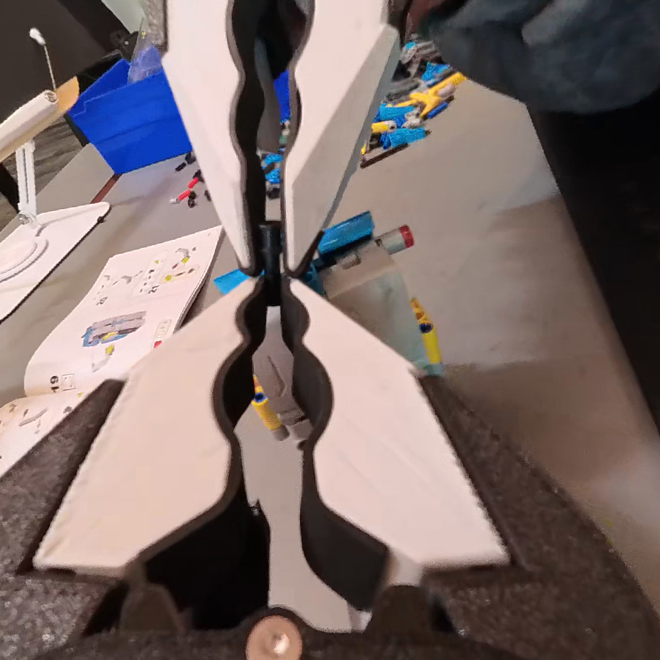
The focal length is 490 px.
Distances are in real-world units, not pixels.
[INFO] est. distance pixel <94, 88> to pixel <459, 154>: 534 mm.
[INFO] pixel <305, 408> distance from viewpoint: 108 mm.
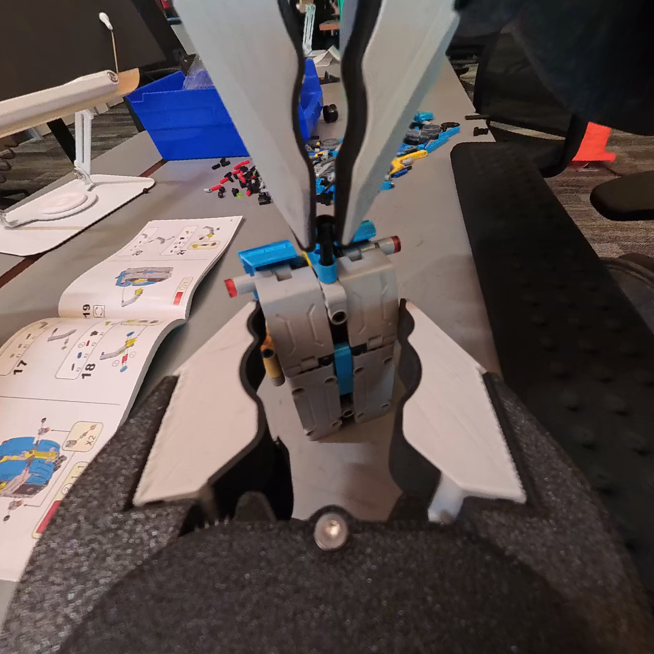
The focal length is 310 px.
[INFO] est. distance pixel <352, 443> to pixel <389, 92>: 172 mm.
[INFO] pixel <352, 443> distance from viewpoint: 189 mm.
